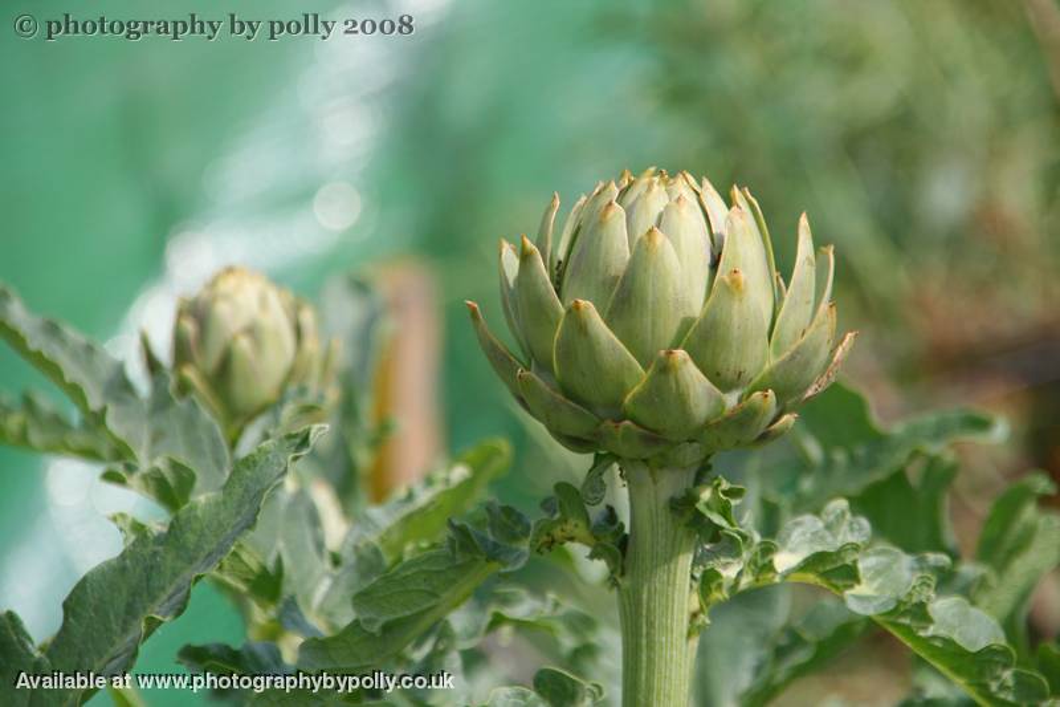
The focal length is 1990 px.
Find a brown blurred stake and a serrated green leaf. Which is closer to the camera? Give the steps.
Brown blurred stake: pixel (406, 378), depth ≈ 122.5 cm
Serrated green leaf: pixel (162, 569), depth ≈ 59.9 cm
Compare the depths: 59.9 < 122.5
Closer: serrated green leaf
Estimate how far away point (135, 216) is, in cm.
134.6
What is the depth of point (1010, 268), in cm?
160.0
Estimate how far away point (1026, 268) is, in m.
1.58
